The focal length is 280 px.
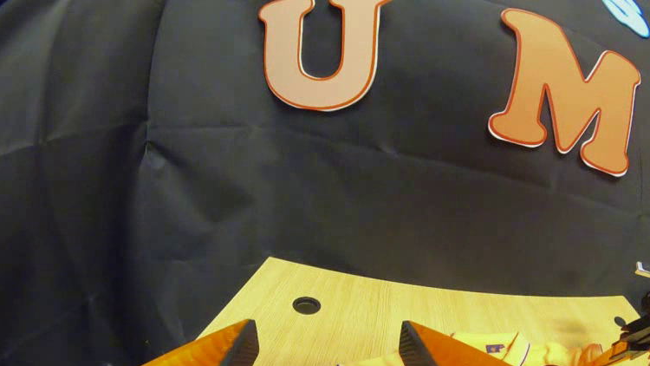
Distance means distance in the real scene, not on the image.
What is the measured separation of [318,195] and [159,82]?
0.471 metres

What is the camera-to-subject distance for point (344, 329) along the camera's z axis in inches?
17.02

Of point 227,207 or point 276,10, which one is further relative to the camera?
point 227,207

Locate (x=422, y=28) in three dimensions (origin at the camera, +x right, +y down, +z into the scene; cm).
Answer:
(17.2, -32.5, 40.9)

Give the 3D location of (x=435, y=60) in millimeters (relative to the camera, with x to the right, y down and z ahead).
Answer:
(192, -252, 421)

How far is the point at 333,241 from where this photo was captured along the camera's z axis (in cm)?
58.6

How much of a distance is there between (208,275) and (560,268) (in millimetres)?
865

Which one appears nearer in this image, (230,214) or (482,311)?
(482,311)

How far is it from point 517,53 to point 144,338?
1160mm

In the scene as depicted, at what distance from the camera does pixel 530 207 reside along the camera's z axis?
0.439 meters

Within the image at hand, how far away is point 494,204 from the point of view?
1.491 feet

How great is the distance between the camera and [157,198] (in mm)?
568

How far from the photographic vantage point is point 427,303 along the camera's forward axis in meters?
0.494

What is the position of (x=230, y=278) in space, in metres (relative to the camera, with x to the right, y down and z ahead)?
(-0.242, 0.270, 0.632)

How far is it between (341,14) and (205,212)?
56.6 centimetres

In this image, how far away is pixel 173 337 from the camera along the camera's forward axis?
0.601 metres

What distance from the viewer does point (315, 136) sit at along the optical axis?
543mm

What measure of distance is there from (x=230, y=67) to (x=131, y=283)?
0.622 m

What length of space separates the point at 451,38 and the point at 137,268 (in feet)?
2.897

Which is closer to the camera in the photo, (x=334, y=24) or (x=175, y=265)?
(x=334, y=24)

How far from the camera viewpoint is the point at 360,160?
0.528 metres
